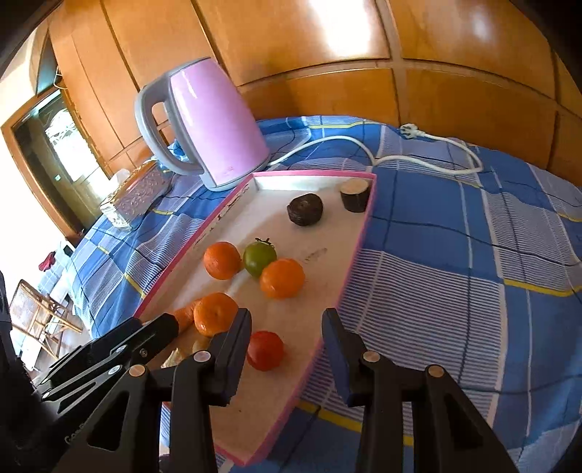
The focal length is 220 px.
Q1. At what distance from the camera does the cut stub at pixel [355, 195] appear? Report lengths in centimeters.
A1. Estimated at 22.5 centimeters.

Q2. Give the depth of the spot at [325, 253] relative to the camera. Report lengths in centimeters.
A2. 21.8 centimeters from the camera.

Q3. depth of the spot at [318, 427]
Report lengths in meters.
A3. Roughly 0.119 meters from the viewpoint.

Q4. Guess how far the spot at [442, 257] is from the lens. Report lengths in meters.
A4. 0.181 meters from the camera.

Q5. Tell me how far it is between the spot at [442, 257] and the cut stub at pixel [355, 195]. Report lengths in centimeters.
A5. They're about 11.2 centimeters apart.

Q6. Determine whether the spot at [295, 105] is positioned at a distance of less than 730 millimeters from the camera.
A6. Yes

